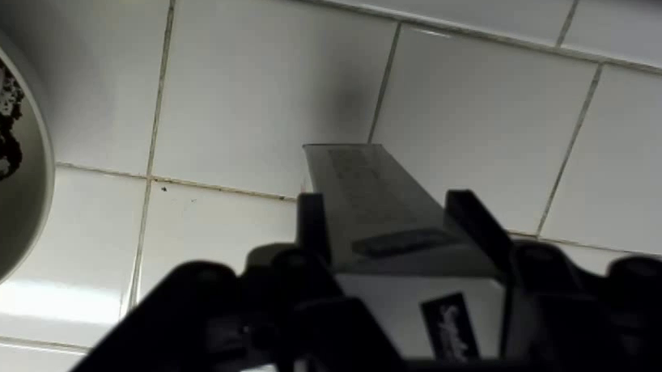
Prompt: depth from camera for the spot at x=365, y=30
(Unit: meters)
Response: 0.291 meters

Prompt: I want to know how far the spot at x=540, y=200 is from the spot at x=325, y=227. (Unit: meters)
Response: 0.225 meters

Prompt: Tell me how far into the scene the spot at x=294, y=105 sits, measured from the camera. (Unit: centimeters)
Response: 30.1 centimeters

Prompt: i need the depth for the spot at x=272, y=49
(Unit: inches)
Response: 11.3 inches

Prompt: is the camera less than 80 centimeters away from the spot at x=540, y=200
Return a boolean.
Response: True

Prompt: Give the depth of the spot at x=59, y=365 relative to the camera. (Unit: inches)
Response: 13.4 inches

